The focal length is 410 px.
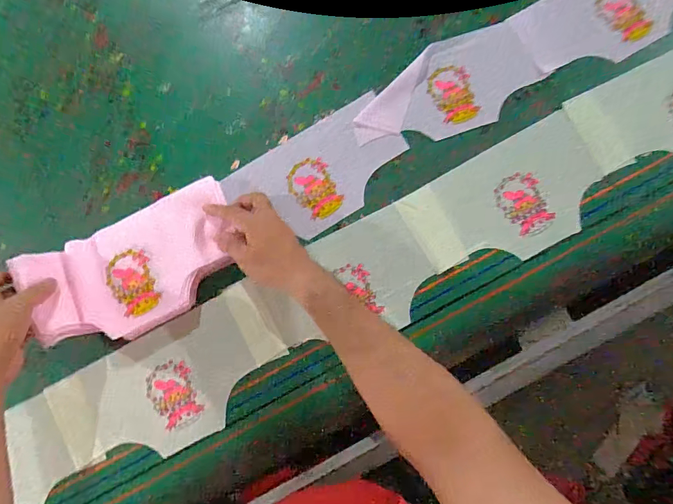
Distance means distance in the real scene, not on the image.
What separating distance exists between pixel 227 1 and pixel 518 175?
48.2 cm

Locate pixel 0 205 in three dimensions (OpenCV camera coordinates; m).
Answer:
(-0.471, -0.065, 0.583)

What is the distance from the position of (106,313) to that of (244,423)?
22.3cm

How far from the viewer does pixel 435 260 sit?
545 mm

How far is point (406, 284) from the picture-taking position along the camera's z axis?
543 mm

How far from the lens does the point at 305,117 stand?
22.76 inches

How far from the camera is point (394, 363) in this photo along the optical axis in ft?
1.330

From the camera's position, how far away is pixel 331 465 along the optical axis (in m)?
0.521

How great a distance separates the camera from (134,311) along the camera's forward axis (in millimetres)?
529

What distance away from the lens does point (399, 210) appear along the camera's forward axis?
1.816 feet

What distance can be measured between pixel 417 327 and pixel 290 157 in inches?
11.16

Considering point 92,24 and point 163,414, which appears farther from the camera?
point 92,24

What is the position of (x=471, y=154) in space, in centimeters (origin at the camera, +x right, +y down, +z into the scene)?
(18.1, -13.2, 55.8)

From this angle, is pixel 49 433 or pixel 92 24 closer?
pixel 49 433

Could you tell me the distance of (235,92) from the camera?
58.7cm

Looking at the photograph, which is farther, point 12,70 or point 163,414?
point 12,70

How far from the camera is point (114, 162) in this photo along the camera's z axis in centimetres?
58.6

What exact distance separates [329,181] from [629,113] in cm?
40.4

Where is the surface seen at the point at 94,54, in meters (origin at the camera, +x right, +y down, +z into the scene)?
(-0.350, -0.287, 0.601)

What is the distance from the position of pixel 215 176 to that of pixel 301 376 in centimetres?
29.2

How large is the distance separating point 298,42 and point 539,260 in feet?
1.478
